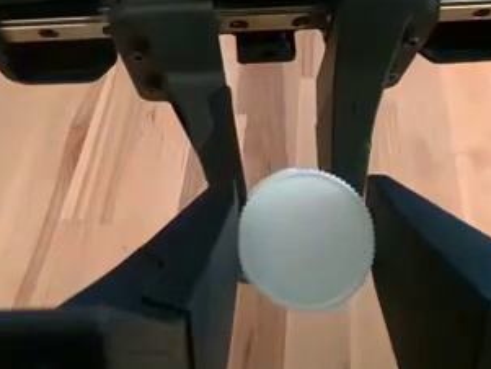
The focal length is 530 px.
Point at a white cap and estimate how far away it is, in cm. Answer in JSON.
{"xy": [305, 224], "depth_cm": 9.7}
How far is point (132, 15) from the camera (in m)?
0.147
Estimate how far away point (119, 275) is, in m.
0.066
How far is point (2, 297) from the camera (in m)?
0.360
